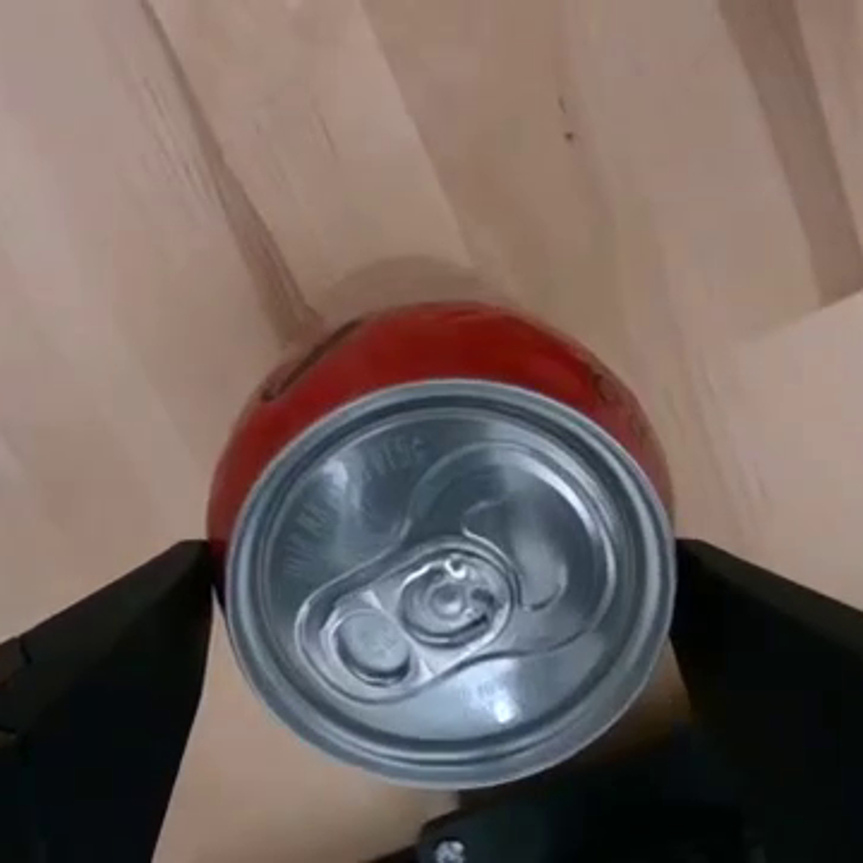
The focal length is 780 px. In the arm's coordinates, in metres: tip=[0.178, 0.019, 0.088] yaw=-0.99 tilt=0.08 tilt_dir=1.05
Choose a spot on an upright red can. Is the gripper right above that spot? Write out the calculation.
Upright red can: pixel (442, 588)
Where the gripper would land: (453, 568)
Offset right in the picture ≈ -0.001 m
Offset up in the picture ≈ 0.003 m
Picture right, in the arm's axes = (cos(yaw), sin(yaw)) = (cos(-0.99), sin(-0.99)) = (0.549, -0.836)
Picture up, in the arm's axes = (-sin(yaw), cos(yaw)) = (0.836, 0.549)
Move = offset right × picture right + offset up × picture up = -0.001 × (0.549, -0.836) + 0.003 × (0.836, 0.549) = (0.002, 0.002) m
Goal = tip + move = (0.178, 0.019) + (0.002, 0.002) = (0.180, 0.021) m
Length of the move = √(0.002² + 0.002²) = 0.003 m
Lined up (within 0.02 m)? 0.003 < 0.02, so yes
